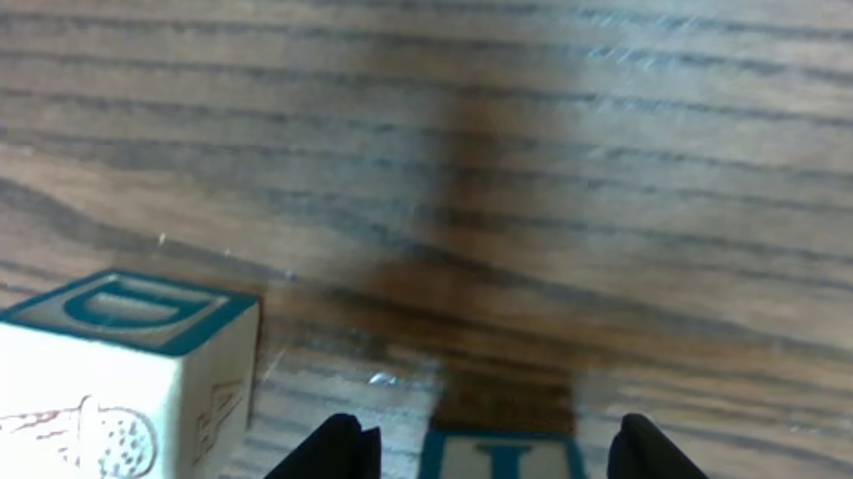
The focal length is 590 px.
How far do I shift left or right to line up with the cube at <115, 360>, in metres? That's 0.049 metres to the left.
